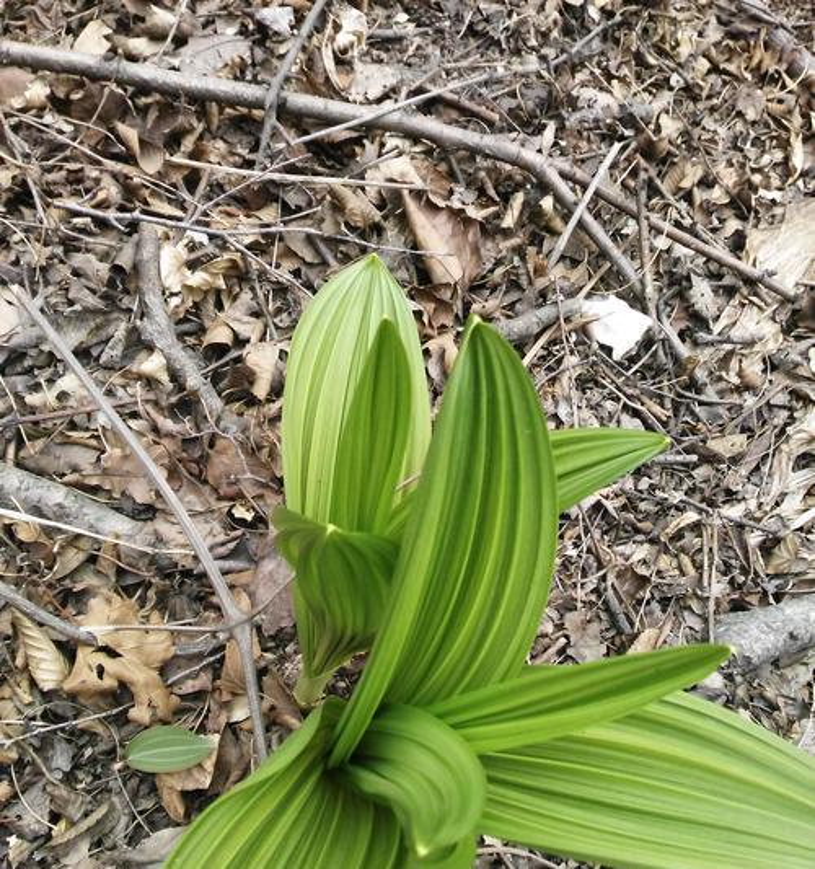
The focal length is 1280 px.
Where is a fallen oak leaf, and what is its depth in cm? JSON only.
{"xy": [445, 242], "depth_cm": 95.2}
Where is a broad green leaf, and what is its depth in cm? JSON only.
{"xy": [468, 545], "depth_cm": 62.0}
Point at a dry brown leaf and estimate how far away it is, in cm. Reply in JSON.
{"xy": [127, 662], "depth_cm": 76.4}
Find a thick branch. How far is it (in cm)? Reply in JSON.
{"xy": [165, 328], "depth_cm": 85.5}
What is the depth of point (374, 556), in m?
0.621
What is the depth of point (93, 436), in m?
0.823
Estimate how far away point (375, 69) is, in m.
1.004
